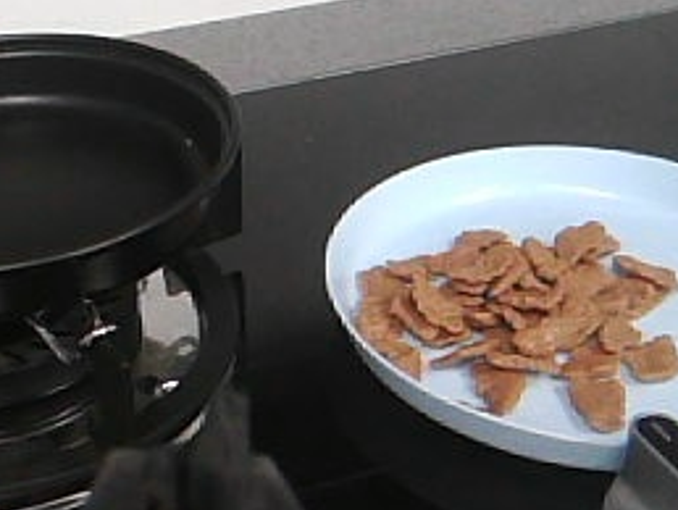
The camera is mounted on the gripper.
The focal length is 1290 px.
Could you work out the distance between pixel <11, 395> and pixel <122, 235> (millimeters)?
~73 millimeters
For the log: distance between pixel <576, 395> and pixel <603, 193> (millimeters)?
~130 millimeters
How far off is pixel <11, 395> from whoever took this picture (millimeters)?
~401 millimeters
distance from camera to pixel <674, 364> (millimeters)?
~450 millimeters
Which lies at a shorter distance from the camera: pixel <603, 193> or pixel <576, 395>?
pixel <576, 395>
